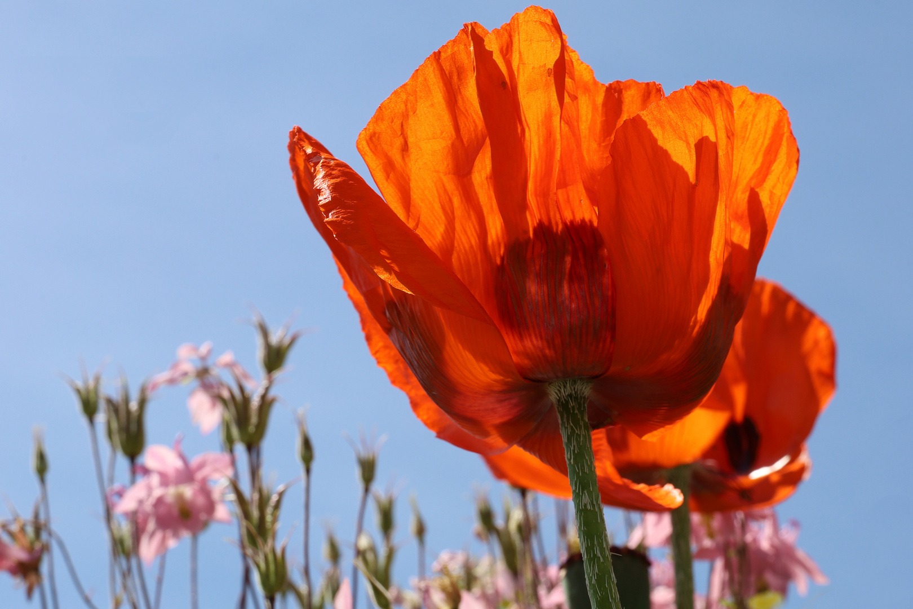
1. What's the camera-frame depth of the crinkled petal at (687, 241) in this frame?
26 centimeters
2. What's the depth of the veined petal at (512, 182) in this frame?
26 centimeters
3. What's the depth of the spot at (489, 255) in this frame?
26 centimeters
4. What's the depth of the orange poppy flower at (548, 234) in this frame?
26 centimeters
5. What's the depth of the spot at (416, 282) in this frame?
25 centimeters
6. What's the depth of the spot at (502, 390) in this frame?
28 centimeters
